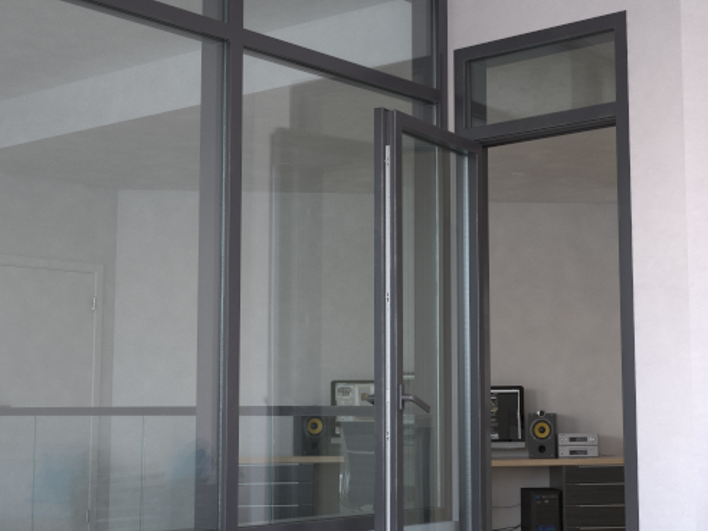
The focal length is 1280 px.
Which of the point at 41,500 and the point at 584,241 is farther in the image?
the point at 584,241

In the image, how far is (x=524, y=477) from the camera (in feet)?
31.3

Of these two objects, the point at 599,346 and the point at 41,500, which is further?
the point at 599,346

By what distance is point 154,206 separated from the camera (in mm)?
4526

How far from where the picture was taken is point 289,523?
4859mm

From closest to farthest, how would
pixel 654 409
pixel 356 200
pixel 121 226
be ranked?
pixel 121 226
pixel 654 409
pixel 356 200

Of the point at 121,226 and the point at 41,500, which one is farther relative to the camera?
the point at 121,226

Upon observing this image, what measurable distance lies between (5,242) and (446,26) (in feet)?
8.15

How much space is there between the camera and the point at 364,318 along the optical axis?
5.27 meters

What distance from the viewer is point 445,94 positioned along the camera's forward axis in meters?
5.75

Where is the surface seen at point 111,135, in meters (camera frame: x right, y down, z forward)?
(-0.81, -0.44, 4.42)

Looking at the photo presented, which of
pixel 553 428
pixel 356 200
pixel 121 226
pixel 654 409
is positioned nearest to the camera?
pixel 121 226

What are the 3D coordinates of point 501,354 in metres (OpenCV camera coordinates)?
(1.12, 0.68, 9.65)

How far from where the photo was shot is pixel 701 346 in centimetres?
482

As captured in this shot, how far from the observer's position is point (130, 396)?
438cm

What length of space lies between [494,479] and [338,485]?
4653mm

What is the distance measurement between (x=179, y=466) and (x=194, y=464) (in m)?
0.07

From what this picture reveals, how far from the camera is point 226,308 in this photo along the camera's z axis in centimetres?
470

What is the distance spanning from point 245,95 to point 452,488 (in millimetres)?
1807

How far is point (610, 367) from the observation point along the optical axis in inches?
380

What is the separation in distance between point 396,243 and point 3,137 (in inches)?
59.9

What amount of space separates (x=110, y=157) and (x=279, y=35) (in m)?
0.99

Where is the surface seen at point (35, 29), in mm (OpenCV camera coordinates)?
(-1017, -758, 4232)
